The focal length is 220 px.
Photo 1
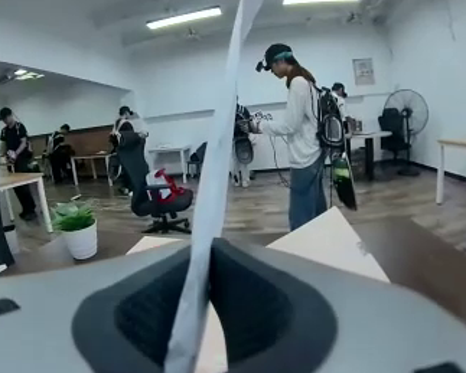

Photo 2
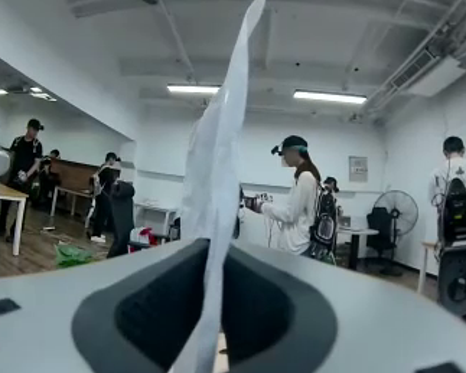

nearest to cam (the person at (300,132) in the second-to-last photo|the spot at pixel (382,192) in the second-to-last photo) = person at (300,132) in the second-to-last photo
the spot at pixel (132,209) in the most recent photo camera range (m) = 2.25
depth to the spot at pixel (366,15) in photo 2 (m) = 1.90
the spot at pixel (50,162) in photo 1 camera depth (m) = 4.69
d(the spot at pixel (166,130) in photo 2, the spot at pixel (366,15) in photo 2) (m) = 4.51
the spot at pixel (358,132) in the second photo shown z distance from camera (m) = 4.51
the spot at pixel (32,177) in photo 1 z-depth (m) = 1.98
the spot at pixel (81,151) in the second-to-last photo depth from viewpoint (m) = 5.17
